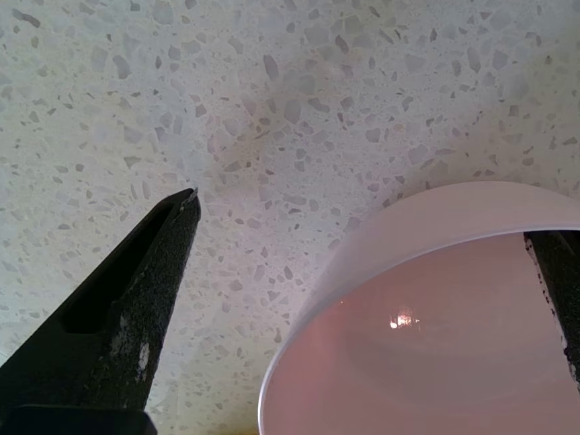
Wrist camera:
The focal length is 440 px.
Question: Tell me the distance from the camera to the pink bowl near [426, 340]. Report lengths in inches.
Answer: 6 inches

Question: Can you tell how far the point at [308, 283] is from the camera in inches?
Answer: 6 inches

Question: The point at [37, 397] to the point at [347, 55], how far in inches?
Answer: 4 inches

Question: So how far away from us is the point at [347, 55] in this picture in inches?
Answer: 5 inches

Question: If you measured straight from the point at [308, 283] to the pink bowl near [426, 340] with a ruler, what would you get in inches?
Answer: 2 inches

